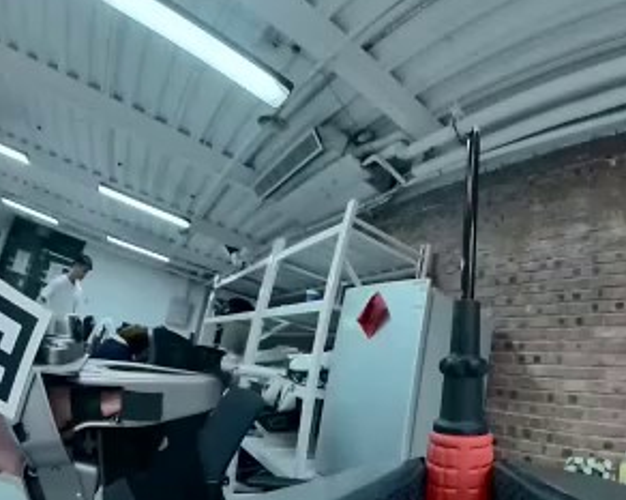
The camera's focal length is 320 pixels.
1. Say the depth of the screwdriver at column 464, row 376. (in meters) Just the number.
0.09
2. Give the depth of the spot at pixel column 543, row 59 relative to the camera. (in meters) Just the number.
1.34
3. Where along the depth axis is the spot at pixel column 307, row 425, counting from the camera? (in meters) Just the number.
1.37
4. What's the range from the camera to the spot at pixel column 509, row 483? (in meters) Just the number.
0.07
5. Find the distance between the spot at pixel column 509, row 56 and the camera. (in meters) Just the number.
1.45
